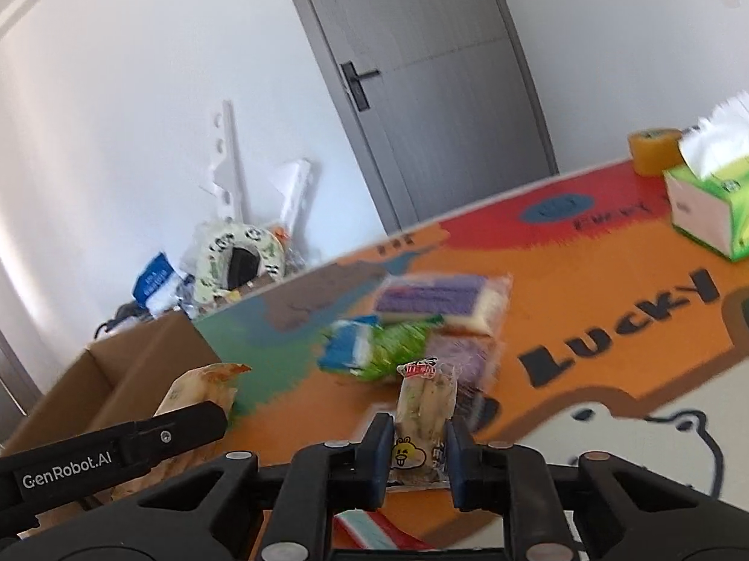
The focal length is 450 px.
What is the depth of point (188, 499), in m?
0.075
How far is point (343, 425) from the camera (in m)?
0.313
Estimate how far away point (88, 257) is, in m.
1.895
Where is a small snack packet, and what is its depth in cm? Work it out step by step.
Pixel: (424, 420)
Edge pixels: (419, 485), (429, 358)
Span in pixels = √((429 - 419)² + (485 - 358)²) = 127 px
Real span ≈ 4.1 cm
Depth = focal length · real span / span in pixels = 450 · 4.1 / 127 = 14.5 cm
